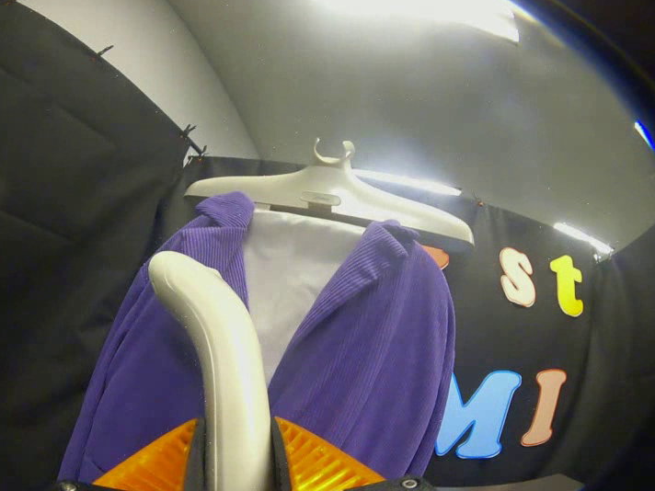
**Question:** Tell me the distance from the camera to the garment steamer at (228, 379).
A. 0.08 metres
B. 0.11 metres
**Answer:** B

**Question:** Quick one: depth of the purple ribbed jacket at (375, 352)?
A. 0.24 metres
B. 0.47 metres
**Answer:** A

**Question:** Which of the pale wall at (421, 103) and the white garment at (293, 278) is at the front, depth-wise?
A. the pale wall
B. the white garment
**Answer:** B

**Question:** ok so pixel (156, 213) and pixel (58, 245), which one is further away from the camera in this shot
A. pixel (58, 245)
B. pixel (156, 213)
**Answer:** B

